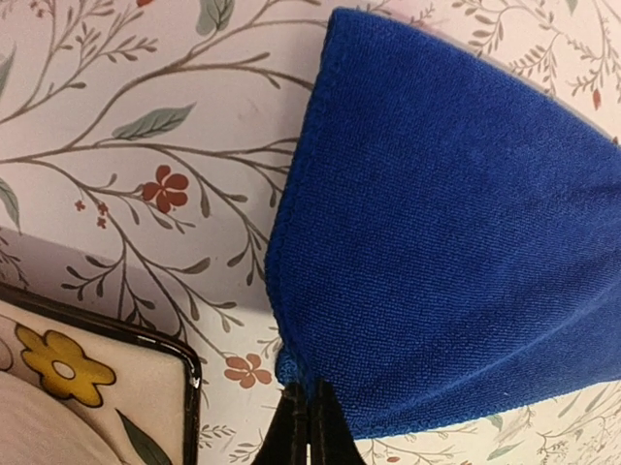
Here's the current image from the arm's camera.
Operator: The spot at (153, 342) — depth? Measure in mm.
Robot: 95 millimeters.
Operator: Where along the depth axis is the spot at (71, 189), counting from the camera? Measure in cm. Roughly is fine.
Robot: 10 centimeters.
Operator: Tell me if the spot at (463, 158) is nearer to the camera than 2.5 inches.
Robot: No.
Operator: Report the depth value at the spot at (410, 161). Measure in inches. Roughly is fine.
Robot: 4 inches.
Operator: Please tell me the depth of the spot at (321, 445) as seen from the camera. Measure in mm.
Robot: 61 millimeters.
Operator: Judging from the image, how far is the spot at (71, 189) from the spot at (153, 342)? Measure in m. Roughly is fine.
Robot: 0.06 meters.
